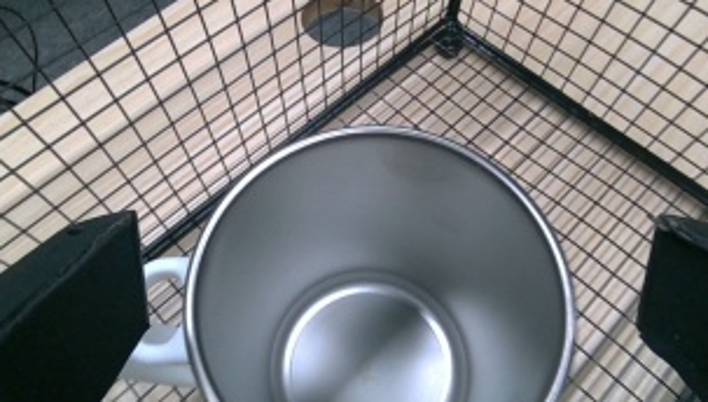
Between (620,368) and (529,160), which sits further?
(529,160)

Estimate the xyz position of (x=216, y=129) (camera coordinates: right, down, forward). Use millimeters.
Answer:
(-75, -39, 272)

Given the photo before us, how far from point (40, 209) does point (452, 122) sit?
0.712 feet

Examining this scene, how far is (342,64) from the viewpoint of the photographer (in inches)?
10.76

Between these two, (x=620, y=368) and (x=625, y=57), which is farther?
(x=625, y=57)

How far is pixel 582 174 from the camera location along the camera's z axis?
0.842ft

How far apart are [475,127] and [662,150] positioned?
0.09 meters

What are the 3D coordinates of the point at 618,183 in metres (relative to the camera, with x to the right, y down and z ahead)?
(0.132, -0.009, 0.254)

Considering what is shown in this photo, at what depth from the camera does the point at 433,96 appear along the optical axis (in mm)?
280

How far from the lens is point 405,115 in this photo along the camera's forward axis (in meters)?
0.27

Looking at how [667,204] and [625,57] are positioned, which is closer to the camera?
[667,204]

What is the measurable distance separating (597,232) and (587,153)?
4.5cm

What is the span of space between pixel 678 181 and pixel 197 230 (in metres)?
0.23

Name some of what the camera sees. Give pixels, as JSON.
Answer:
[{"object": "small pale loop handle", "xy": [157, 328]}]

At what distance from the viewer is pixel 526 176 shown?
257 mm

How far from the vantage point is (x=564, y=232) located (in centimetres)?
24.2

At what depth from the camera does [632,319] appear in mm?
222

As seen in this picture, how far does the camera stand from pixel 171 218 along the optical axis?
0.25m
